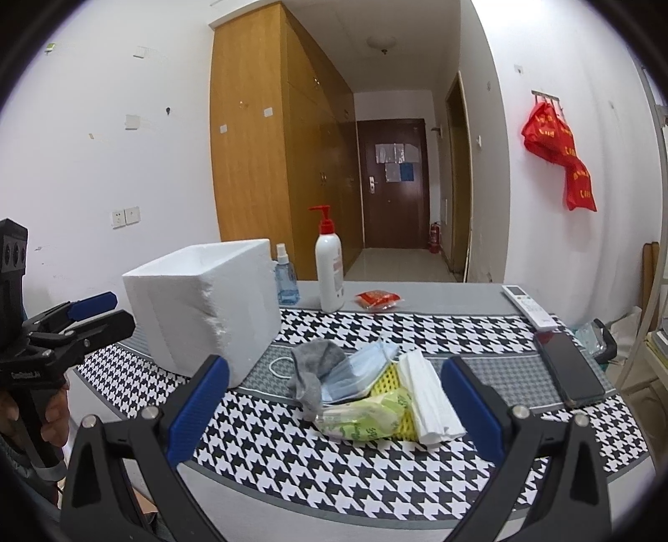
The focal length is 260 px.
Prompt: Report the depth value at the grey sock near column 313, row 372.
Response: The grey sock near column 313, row 372 sits about 26.7 cm away.

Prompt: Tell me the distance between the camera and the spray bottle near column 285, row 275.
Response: Approximately 52.5 cm.

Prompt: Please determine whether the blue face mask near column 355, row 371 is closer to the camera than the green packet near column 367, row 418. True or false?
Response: False

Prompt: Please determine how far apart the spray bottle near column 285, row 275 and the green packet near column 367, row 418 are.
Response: Roughly 37.2 cm.

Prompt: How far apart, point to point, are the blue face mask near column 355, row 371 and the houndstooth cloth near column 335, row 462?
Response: 10.5 cm

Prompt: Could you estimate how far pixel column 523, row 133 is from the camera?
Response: It's about 83.6 cm away.

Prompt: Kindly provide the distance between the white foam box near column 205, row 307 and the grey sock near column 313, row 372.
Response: It's about 14.1 cm.

